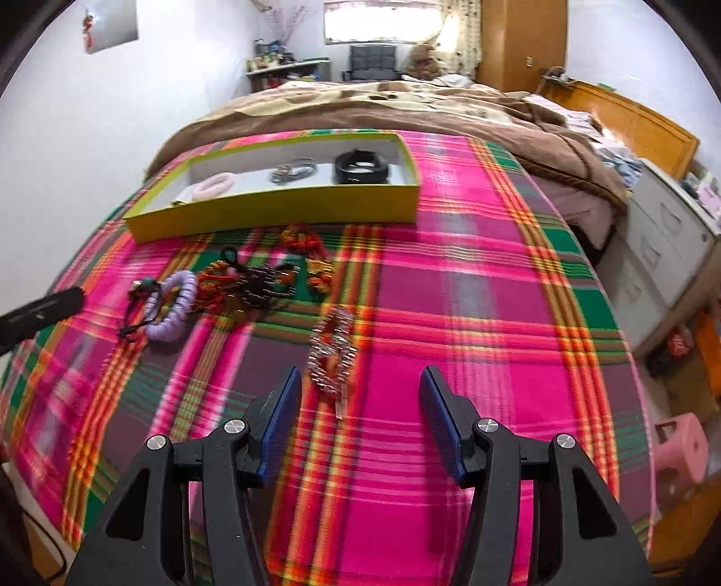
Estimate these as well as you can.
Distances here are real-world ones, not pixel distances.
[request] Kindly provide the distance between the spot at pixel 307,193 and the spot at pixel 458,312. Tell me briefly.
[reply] About 131 millimeters.
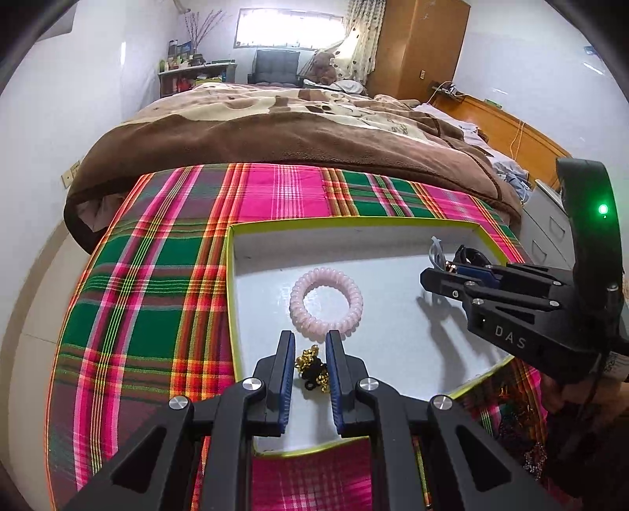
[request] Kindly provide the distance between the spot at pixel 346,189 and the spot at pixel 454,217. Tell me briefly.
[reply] About 165 millimeters.
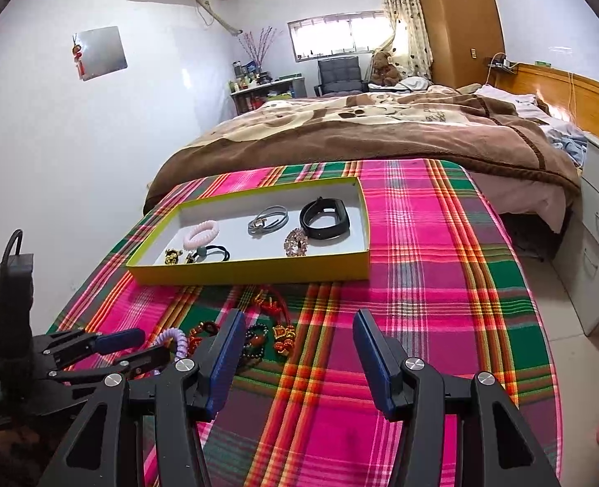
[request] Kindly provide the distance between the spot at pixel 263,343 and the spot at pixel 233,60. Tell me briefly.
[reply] About 3214 millimeters.
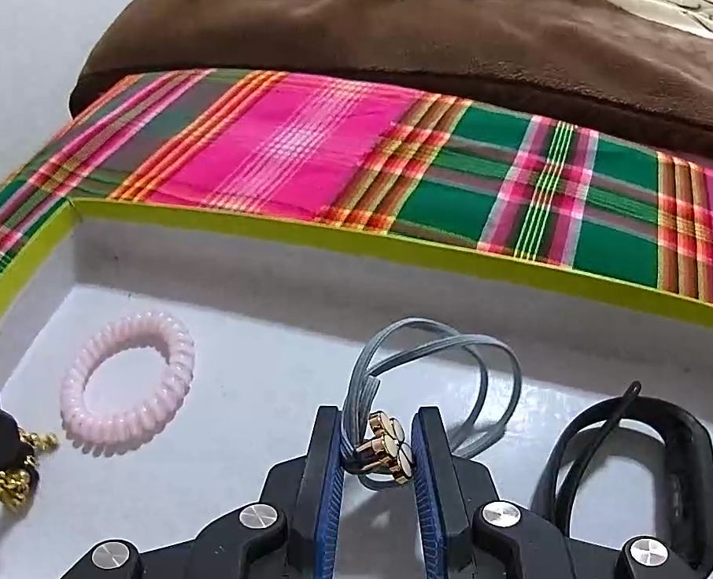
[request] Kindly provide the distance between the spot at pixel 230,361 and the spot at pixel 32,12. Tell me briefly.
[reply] About 1463 millimeters.
